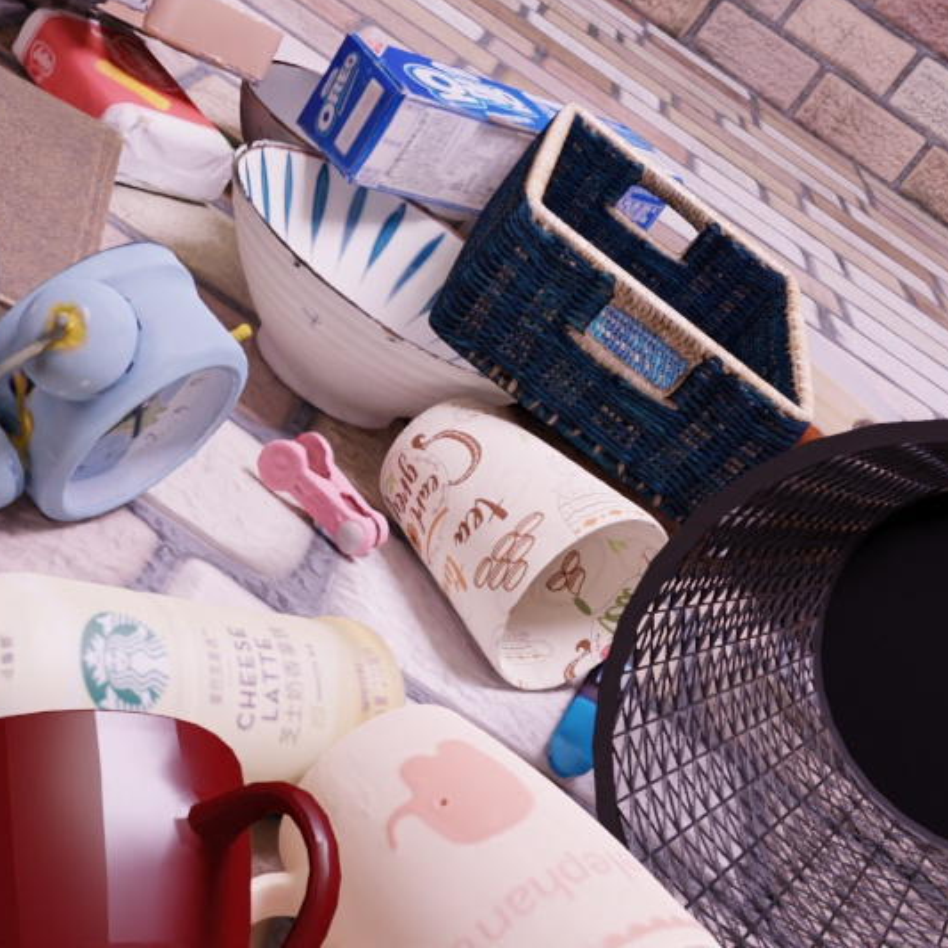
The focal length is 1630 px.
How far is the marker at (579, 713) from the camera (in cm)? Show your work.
Edge pixels: (597, 665), (584, 775)
Real size across the line of sight ≈ 4.3 cm
Apparent size = √((597 - 584)² + (775 - 665)²) = 111 px
Distance = focal length · real size / apparent size = 1630 · 4.3 / 111 = 63.1 cm
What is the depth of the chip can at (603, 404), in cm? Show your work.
Edge pixels: (476, 224), (776, 455)
Real size across the line of sight ≈ 19.5 cm
Apparent size = √((776 - 476)² + (455 - 224)²) = 379 px
Distance = focal length · real size / apparent size = 1630 · 19.5 / 379 = 83.9 cm
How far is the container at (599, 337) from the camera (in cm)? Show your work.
Edge pixels: (498, 186), (796, 444)
Real size across the line of sight ≈ 17.2 cm
Apparent size = √((796 - 498)² + (444 - 186)²) = 394 px
Distance = focal length · real size / apparent size = 1630 · 17.2 / 394 = 71.2 cm
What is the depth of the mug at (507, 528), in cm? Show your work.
Edge pixels: (382, 464), (617, 623)
Real size across the line of sight ≈ 11.3 cm
Apparent size = √((617 - 382)² + (623 - 464)²) = 284 px
Distance = focal length · real size / apparent size = 1630 · 11.3 / 284 = 64.9 cm
